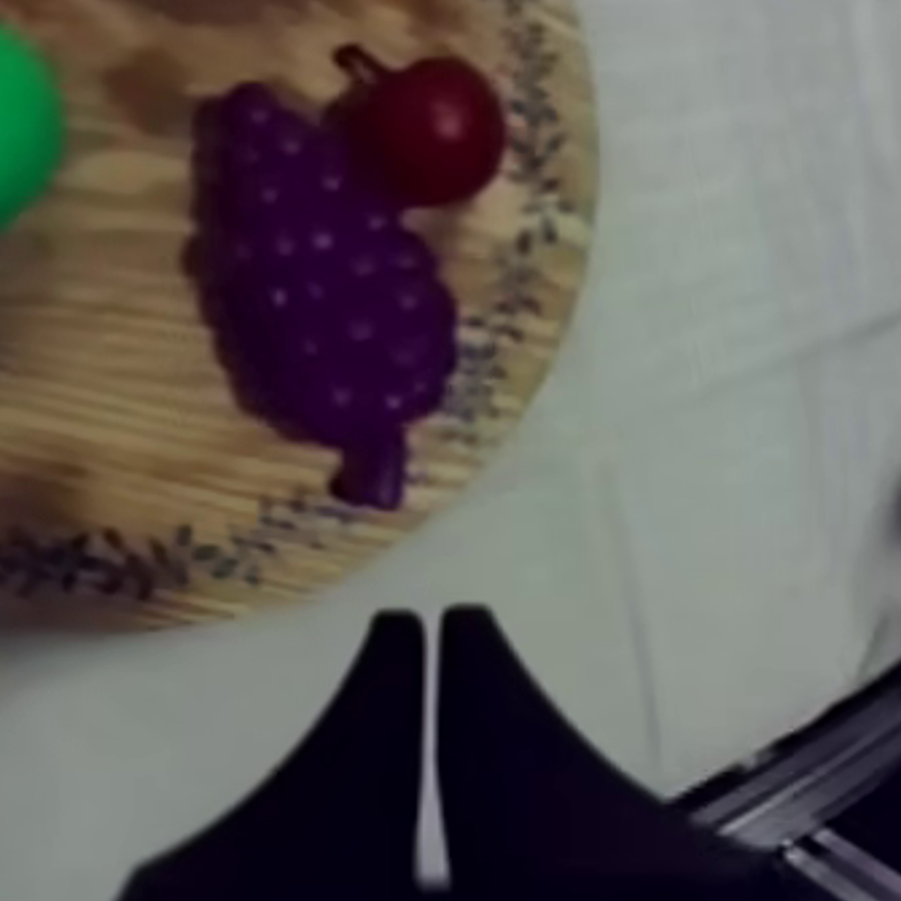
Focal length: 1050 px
**Question:** Estimate the small red fruit's real width, not how big it looks in the image.
**Answer:** 5.0 centimeters

